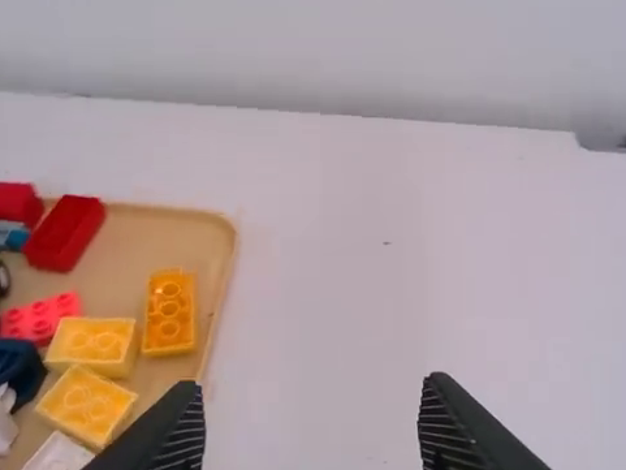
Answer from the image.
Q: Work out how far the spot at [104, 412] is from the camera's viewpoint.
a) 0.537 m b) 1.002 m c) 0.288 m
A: c)
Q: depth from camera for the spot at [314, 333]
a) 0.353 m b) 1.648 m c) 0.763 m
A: a)
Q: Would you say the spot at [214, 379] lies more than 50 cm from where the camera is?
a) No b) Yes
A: a)
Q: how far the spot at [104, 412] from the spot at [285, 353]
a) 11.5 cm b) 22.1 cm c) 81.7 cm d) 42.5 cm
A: a)
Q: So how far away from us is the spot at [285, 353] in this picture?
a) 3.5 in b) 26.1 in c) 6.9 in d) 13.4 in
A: d)
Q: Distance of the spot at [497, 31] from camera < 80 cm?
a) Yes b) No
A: a)
